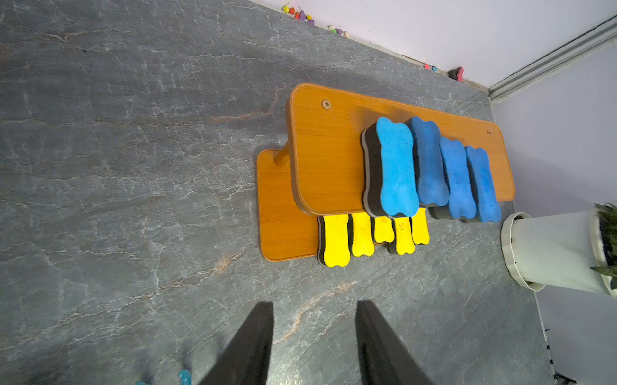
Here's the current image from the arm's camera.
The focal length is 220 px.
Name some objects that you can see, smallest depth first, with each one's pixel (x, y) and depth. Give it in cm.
1. blue sponge eraser: [390, 190], 15.5 cm
2. small blue object: [399, 194], 15.8 cm
3. small blue object: [432, 188], 17.3 cm
4. small blue object: [462, 203], 18.8 cm
5. small blue object: [489, 209], 20.2 cm

